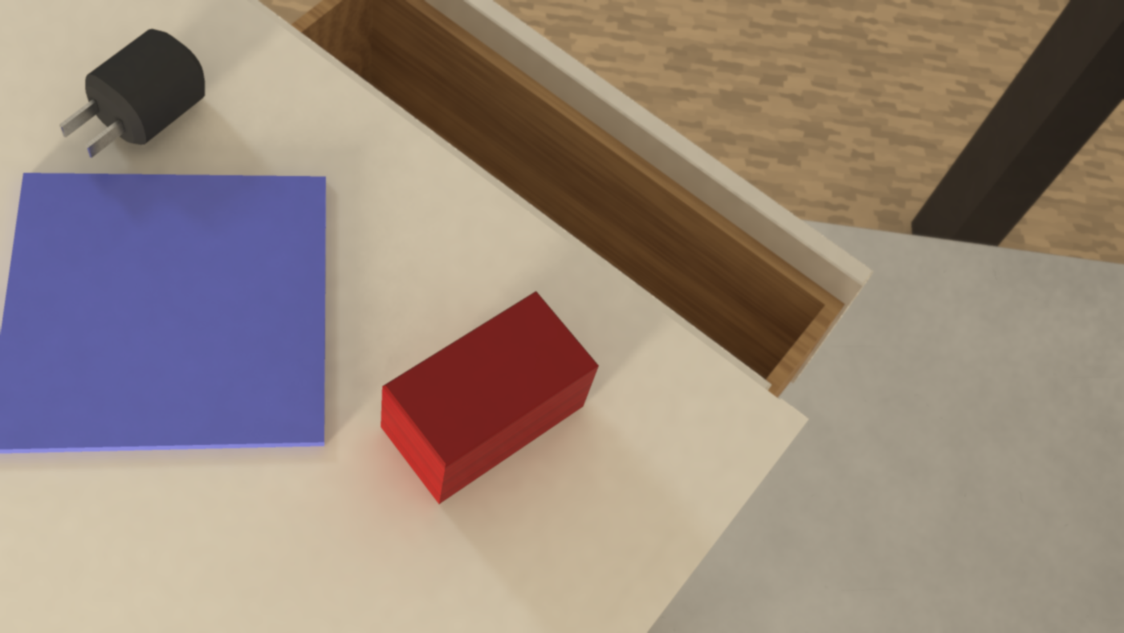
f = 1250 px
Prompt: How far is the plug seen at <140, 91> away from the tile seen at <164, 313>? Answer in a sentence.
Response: The plug seen at <140, 91> and the tile seen at <164, 313> sit about 8.0 centimeters from each other.

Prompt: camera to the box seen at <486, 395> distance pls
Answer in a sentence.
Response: The range from the camera to the box seen at <486, 395> is 39.0 centimeters.

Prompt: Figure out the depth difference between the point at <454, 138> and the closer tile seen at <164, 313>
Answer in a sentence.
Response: How much farther the point at <454, 138> is than the tile seen at <164, 313> from the camera: 38.2 centimeters.

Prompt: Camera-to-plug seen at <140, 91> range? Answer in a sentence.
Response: The distance from the camera to the plug seen at <140, 91> is 43.4 centimeters.

